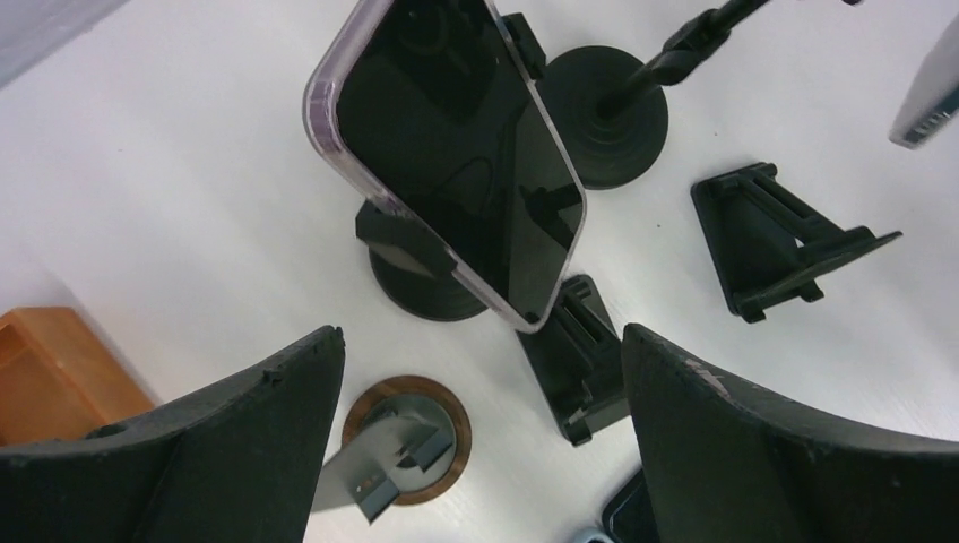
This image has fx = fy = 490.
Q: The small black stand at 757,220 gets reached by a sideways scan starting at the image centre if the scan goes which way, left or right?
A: right
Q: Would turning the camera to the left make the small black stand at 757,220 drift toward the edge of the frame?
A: yes
